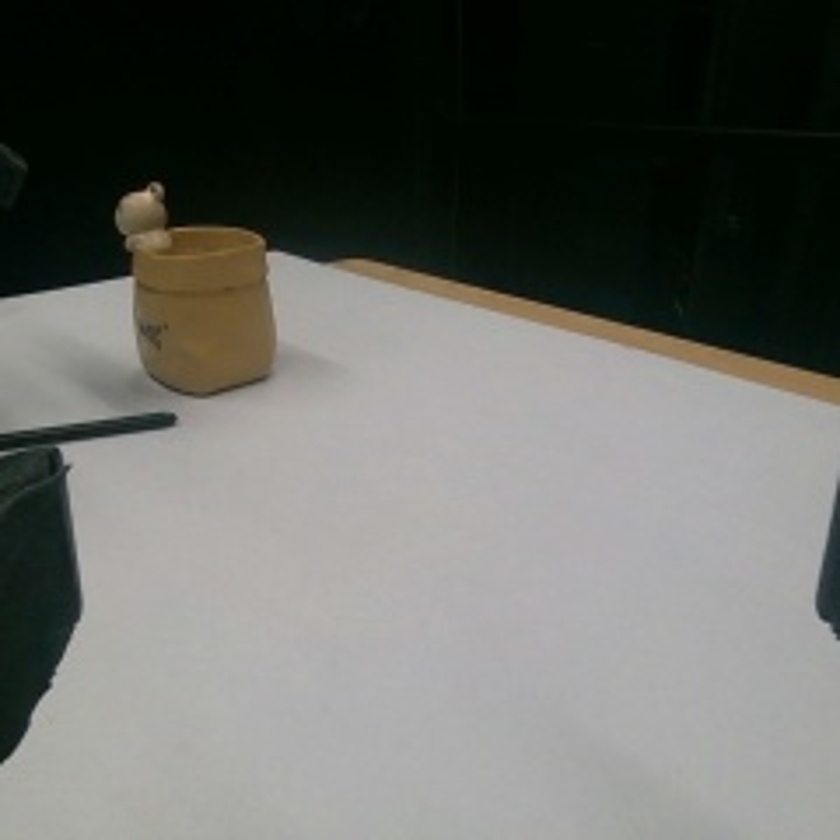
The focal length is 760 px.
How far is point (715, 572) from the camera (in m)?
0.26
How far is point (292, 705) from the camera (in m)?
0.20
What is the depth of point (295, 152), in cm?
128.3
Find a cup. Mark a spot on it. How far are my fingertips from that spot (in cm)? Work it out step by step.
Where the fingertips would meet: pixel (436, 478), depth ≈ 11.2 cm
Cup: pixel (204, 306), depth ≈ 39.2 cm
Ahead = object depth - fingertip depth = 39.2 - 11.2 = 28.0 cm
Right of the fingertips ≈ -9.7 cm
Down from the fingertips ≈ -6.8 cm
Distance = sqrt(ahead^2 + right^2 + down^2) = sqrt(28.0^2 + (-9.7)^2 + (-6.8)^2) = 30.4 cm
